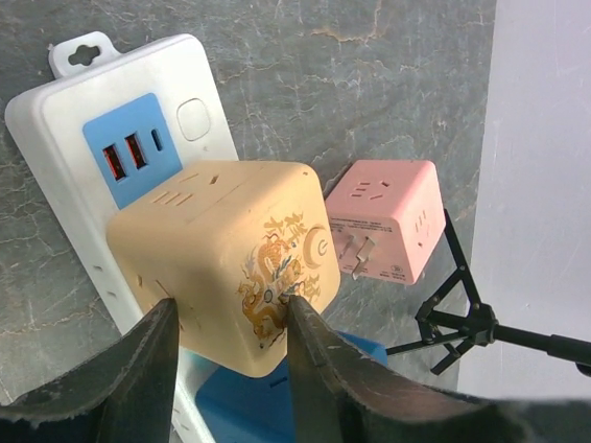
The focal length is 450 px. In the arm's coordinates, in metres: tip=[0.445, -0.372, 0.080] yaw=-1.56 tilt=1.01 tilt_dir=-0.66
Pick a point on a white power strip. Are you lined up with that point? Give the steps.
White power strip: pixel (116, 124)
Going straight down, the gripper lands at: (229, 308)
Offset right in the image ≈ -0.013 m
Offset up in the image ≈ 0.061 m
Image right, in the arm's axes = (cos(yaw), sin(yaw)) = (cos(-1.56), sin(-1.56)) = (0.011, -1.000)
Image up, in the arm's axes = (-sin(yaw), cos(yaw)) = (1.000, 0.011)
Move = offset right × image right + offset up × image up = -0.013 × (0.011, -1.000) + 0.061 × (1.000, 0.011) = (0.061, 0.014) m
Target = tip + move = (0.445, -0.372) + (0.061, 0.014) = (0.506, -0.358) m
Length of the move = √(0.061² + 0.014²) = 0.063 m
Lined up (within 0.02 m)? 0.063 ≥ 0.02, so no
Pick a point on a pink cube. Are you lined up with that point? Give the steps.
Pink cube: pixel (383, 201)
Going straight down, the gripper lands at: (229, 308)
Offset right in the image ≈ 0.163 m
Offset up in the image ≈ 0.028 m
Image right, in the arm's axes = (cos(yaw), sin(yaw)) = (cos(-1.56), sin(-1.56)) = (0.011, -1.000)
Image up, in the arm's axes = (-sin(yaw), cos(yaw)) = (1.000, 0.011)
Move = offset right × image right + offset up × image up = 0.163 × (0.011, -1.000) + 0.028 × (1.000, 0.011) = (0.030, -0.163) m
Target = tip + move = (0.445, -0.372) + (0.030, -0.163) = (0.475, -0.535) m
Length of the move = √(0.030² + (-0.163)²) = 0.166 m
Lined up (within 0.02 m)? 0.166 ≥ 0.02, so no
